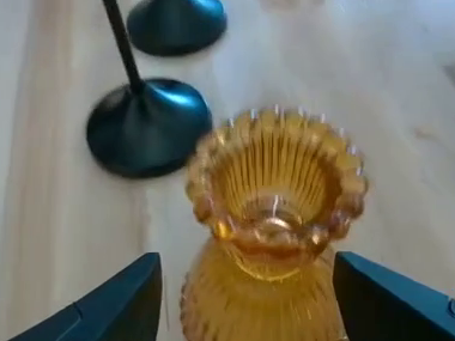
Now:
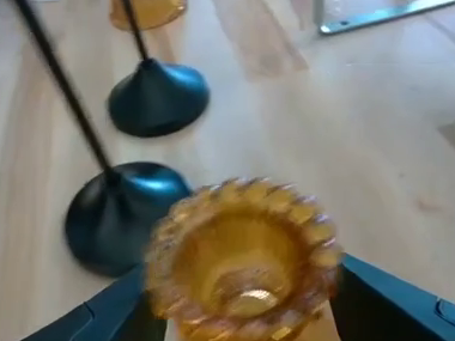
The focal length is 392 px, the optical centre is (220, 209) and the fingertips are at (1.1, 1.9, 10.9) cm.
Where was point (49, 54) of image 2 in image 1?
out of view
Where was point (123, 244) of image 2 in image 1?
[143, 149]
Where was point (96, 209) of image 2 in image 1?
[118, 117]
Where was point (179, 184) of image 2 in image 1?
[198, 100]
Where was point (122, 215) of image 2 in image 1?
[142, 124]
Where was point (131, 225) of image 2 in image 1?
[149, 132]
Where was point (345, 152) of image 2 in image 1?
[353, 82]
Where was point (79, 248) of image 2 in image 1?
[100, 151]
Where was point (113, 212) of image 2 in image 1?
[133, 120]
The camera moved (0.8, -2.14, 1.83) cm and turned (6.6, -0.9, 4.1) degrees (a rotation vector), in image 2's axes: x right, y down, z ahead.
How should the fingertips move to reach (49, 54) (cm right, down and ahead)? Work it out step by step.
In image 1: out of view, so can't triangulate
Depth by eye ≈ 12.7 cm
Right of the camera = (x - centre x) × depth / focal length = (49 - 220) × 12.7 / 392 = -5.5 cm
Down from the camera = (y - centre y) × depth / focal length = (54 - 209) × 12.7 / 392 = -5.0 cm
From the fingertips = (right, down, depth) - fingertips = (-5.5, -5.0, 12.7) - (1.1, 1.9, 10.9) = (-6.6, -6.9, 1.8) cm
Between the fingers? no
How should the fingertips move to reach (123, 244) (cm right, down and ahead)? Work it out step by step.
In image 1: (143, 149)
Lens distortion: small
Corrected for the turn = (143, 149) rotated by (-6.6, 0.9, -4.1) degrees = (148, 200)
Disparity in y = 200 - 244 = -44 px
Pixels from centre = 200 - 209 = -9 px
Depth = (focal length × move down - pixels from centre × move ahead) / disparity = (392 × (-2.14) - (-9) × 1.83) / (-44) = (-838.88 - (-16.47)) / (-44) = -822.41 / (-44) = 18.7 cm
Right of the camera = (x - centre x) × depth / focal length = (123 - 220) × 18.7 / 392 = -4.6 cm
Down from the camera = (y - centre y) × depth / focal length = (244 - 209) × 18.7 / 392 = 1.7 cm
From the fingertips = (right, down, depth) - fingertips = (-4.6, 1.7, 18.7) - (1.1, 1.9, 10.9) = (-5.7, -0.2, 7.8) cm
Between the fingers? no
